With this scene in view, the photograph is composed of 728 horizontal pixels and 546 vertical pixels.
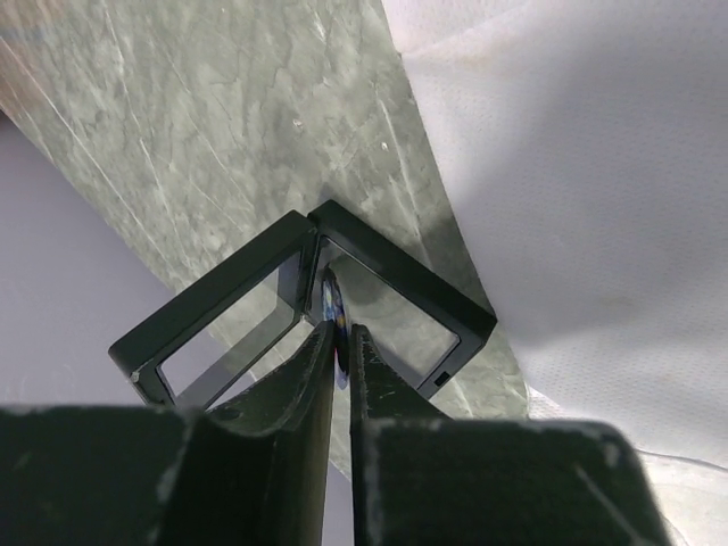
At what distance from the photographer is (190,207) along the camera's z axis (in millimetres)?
226

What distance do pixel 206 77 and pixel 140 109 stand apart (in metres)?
0.061

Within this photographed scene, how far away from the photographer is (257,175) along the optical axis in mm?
169

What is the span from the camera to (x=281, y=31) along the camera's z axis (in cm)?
11.7

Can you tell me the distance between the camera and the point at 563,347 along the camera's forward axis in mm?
123

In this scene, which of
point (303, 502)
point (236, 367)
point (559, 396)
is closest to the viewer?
point (303, 502)

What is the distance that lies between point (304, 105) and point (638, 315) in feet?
0.341

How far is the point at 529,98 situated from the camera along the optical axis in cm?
8.7

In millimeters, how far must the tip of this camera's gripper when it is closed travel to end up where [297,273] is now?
26

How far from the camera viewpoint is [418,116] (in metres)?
0.109

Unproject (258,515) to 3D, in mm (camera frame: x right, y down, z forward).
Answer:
(-11, 26, 48)

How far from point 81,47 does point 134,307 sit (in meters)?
0.227

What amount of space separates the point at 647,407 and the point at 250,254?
118 millimetres

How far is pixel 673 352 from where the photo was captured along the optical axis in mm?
103

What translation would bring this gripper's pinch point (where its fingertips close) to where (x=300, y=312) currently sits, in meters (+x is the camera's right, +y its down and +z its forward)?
(-0.020, -0.002, 0.039)

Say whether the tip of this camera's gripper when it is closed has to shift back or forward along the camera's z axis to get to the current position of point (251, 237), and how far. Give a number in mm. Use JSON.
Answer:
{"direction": "forward", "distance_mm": 54}

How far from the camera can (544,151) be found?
0.092 metres

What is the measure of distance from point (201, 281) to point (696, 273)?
11.6cm

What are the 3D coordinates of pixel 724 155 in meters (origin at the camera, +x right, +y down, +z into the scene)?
(0.060, -0.020, 0.073)

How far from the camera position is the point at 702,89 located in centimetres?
7.0

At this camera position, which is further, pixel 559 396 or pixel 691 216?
pixel 559 396

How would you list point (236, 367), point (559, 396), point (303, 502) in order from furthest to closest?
point (236, 367) → point (559, 396) → point (303, 502)

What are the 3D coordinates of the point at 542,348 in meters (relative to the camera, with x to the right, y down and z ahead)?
(0.052, 0.021, 0.128)

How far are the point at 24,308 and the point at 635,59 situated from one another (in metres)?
0.403

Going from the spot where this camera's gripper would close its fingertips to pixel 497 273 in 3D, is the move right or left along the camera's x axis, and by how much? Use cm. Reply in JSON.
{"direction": "right", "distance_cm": 4.2}

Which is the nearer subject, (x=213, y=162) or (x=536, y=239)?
(x=536, y=239)

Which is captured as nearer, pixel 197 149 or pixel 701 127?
pixel 701 127
